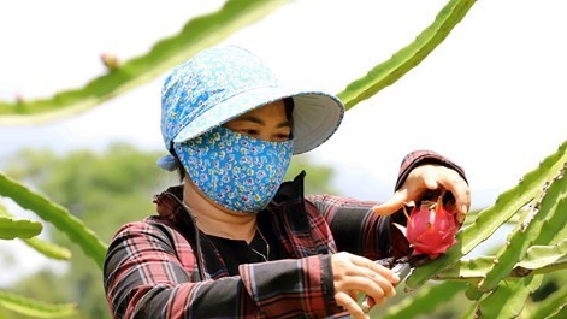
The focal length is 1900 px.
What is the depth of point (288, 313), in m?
2.66
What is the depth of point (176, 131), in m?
2.97
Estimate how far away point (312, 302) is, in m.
2.64
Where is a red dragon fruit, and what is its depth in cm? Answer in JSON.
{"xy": [431, 228], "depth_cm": 287.7}
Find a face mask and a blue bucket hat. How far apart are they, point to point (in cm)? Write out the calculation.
Face mask: pixel (235, 167), depth ≈ 290.1 cm
Blue bucket hat: pixel (236, 96), depth ≈ 290.9 cm
Difference across the image ≈ 10.9 cm
Depth difference = 290.9 − 290.1 = 0.8 cm
Straight-line distance = √(difference across the image² + depth difference²) = √(10.9² + 0.8²) = 10.9 cm
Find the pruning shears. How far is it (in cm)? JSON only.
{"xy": [397, 270], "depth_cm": 290.6}
